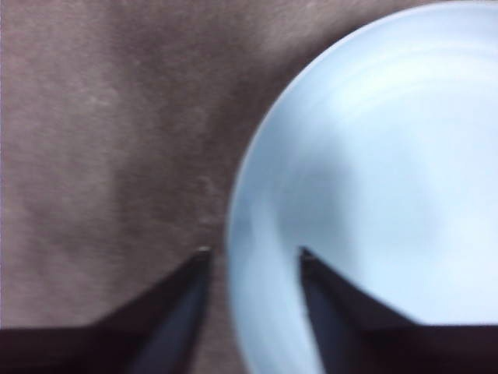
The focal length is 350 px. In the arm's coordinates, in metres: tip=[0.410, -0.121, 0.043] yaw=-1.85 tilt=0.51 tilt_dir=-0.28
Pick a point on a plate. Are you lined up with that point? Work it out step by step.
Plate: at (369, 169)
Spot straight below the gripper: (254, 257)
Offset right in the picture ≈ 0.052 m
Offset up in the picture ≈ 0.039 m
Picture right, in the arm's axes = (cos(yaw), sin(yaw)) = (cos(-1.85), sin(-1.85)) = (-0.276, -0.961)
Picture up, in the arm's axes = (-sin(yaw), cos(yaw)) = (0.961, -0.276)
Move = offset right * picture right + offset up * picture up = 0.052 * (-0.276, -0.961) + 0.039 * (0.961, -0.276) = (0.023, -0.061) m
Target = tip + move = (0.410, -0.121) + (0.023, -0.061) = (0.433, -0.182) m
Distance to move = sqrt(0.023^2 + (-0.061)^2) = 0.065 m
Lined up (within 0.02 m)? 0.065 >= 0.02, so no
